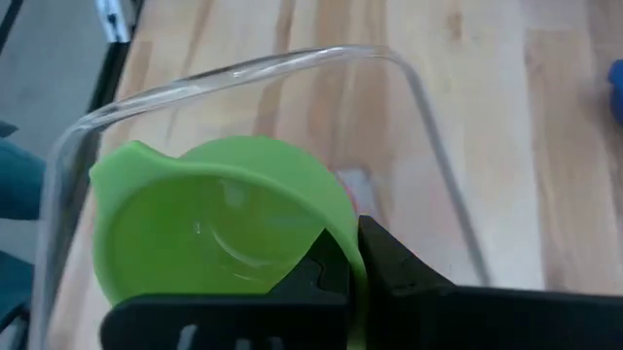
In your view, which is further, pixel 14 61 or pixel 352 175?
pixel 14 61

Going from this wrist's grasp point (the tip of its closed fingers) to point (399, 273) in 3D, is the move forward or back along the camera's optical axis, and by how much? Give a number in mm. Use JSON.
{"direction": "back", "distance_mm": 43}

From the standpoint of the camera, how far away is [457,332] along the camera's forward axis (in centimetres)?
3.8

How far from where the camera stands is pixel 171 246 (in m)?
0.110

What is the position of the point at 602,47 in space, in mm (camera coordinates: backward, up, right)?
(-222, 92, 202)

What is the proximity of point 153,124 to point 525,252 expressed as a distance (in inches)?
11.01

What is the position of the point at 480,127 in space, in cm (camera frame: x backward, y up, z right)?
(-21.7, 3.4, 11.3)

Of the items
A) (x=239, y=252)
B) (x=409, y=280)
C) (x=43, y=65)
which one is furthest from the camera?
(x=43, y=65)

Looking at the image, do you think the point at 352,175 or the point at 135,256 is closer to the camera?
the point at 135,256

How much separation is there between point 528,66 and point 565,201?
0.099m

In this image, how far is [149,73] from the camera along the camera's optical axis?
0.268m

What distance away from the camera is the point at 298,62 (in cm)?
25.1

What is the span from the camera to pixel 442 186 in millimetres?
209

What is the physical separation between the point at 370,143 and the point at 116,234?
0.169 meters

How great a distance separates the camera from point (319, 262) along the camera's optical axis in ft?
0.237

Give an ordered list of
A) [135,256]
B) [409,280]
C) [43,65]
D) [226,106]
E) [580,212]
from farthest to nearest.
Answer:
[43,65], [226,106], [580,212], [135,256], [409,280]

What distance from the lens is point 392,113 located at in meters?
0.228

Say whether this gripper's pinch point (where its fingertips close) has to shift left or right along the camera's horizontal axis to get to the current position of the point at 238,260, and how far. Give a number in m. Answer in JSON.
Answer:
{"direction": "left", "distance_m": 0.040}

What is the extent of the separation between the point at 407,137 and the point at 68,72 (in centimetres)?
151.9

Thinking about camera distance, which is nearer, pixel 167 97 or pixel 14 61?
pixel 167 97

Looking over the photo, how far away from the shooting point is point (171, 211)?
107 millimetres

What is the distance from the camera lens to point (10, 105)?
1.240 metres

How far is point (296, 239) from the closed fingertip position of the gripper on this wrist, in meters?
0.021

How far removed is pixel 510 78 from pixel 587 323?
0.235 metres

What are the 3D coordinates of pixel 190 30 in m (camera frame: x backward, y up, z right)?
(-0.275, 0.129, -0.111)

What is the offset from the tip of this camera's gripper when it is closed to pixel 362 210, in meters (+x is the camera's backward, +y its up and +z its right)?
(-0.102, -0.003, 0.020)
